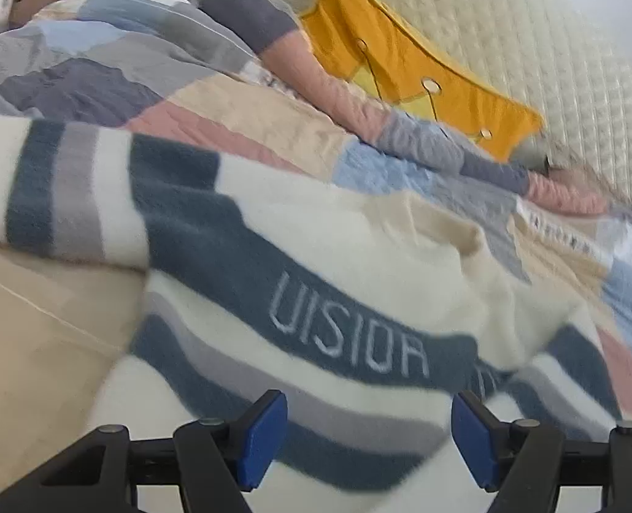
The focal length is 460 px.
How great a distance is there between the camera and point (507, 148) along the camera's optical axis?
997 mm

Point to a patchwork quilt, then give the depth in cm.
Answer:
(224,112), 59.4 cm

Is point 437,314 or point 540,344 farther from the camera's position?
point 540,344

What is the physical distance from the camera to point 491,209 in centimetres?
76.7

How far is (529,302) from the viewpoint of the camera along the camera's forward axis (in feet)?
1.721

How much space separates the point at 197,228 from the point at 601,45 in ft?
4.026

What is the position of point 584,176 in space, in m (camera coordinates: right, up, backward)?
(0.756, 0.243, -1.150)

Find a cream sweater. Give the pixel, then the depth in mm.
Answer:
(371, 276), 418 mm

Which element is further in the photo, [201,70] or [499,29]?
[499,29]

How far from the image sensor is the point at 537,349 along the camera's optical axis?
1.520ft

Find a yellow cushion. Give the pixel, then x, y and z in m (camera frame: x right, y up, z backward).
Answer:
[402, 69], at (0.185, 0.426, -0.975)

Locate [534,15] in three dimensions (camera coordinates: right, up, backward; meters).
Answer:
(0.550, 0.656, -1.006)

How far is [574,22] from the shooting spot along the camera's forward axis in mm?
989

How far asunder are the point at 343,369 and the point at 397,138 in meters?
0.558

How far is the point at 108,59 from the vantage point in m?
0.548

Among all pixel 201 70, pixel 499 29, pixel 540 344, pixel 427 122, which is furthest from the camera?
pixel 499 29

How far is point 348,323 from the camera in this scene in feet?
1.181

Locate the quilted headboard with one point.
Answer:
(616, 112)

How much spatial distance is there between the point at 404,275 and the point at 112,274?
26.7 cm

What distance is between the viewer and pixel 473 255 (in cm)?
52.8

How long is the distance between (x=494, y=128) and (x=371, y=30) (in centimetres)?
36.4
